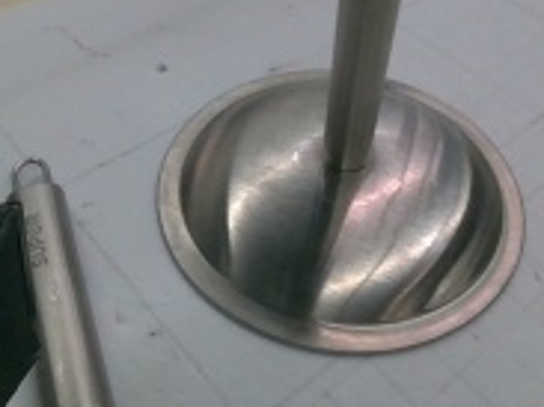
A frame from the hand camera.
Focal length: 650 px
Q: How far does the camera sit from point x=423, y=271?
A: 23.9 centimetres
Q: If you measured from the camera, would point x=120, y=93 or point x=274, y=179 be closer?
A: point x=274, y=179
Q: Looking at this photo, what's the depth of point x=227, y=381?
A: 21.5 centimetres
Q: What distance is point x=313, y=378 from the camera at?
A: 21.7 centimetres
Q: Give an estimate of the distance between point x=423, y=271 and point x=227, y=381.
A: 8.2 centimetres
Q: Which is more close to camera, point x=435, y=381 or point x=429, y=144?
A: point x=435, y=381
